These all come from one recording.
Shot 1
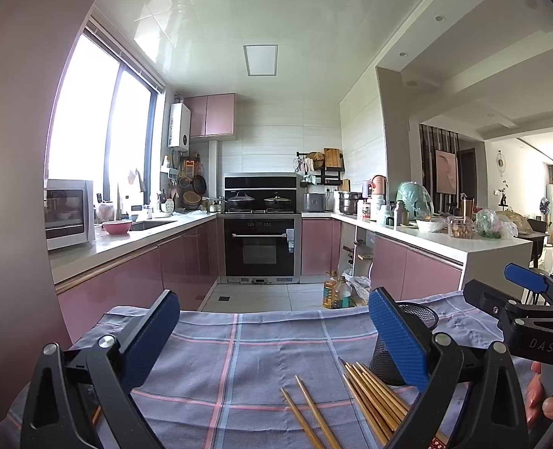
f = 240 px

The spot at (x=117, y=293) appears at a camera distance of 0.7 metres.
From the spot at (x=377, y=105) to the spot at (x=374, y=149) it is 0.4 metres.
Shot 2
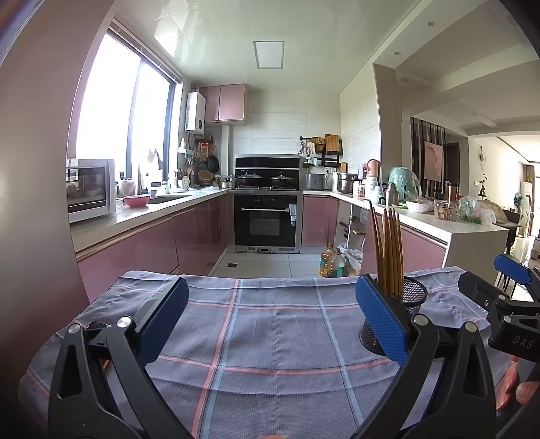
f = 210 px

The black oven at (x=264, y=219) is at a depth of 2.5 metres.
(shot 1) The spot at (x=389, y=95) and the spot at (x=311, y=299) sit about 2.0 metres from each other.
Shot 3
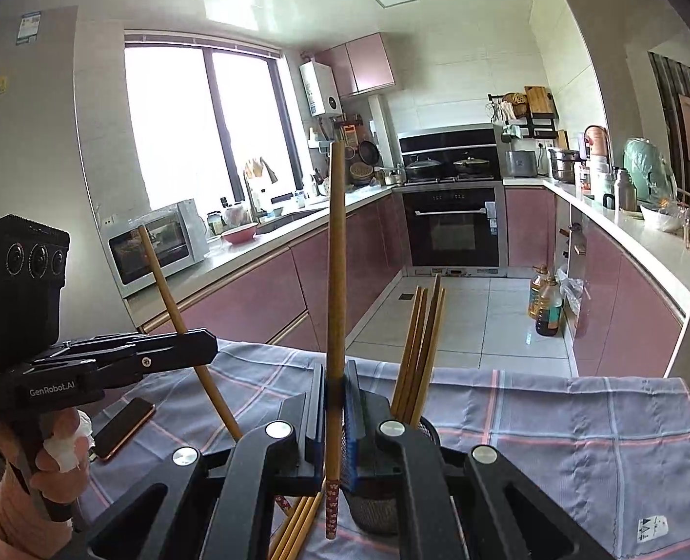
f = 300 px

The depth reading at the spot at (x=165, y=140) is 1.3 metres.
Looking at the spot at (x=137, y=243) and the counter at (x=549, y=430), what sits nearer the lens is the counter at (x=549, y=430).
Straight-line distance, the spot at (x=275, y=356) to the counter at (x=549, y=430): 0.4 metres.
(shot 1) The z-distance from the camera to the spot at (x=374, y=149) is 2.0 metres.
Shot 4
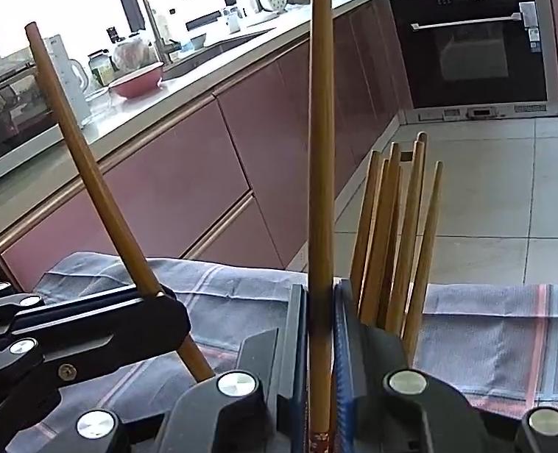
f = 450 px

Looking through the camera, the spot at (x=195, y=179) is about 1.1 metres away.
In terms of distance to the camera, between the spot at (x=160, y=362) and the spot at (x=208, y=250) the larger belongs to the spot at (x=208, y=250).
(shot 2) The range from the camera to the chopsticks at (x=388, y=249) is 0.3 metres.
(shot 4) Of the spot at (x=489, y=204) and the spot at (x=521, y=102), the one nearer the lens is the spot at (x=489, y=204).
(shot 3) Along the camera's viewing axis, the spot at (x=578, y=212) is 1.1 metres out.
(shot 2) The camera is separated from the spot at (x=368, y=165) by 1.7 metres.
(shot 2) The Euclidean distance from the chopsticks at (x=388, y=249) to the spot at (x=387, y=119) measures 1.9 metres.
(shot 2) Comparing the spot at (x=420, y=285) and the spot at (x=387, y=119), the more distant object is the spot at (x=387, y=119).
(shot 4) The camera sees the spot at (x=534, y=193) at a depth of 1.6 metres.
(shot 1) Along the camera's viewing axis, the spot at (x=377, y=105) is 1.8 metres out.
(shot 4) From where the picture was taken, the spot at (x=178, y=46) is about 1.6 metres away.
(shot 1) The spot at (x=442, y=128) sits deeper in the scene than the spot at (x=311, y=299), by 0.8 metres.
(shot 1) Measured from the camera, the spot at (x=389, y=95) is 1.7 metres away.
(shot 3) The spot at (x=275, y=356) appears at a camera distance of 0.5 metres.
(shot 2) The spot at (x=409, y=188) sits 1.4 metres from the camera.
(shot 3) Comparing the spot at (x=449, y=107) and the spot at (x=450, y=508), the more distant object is the spot at (x=449, y=107).
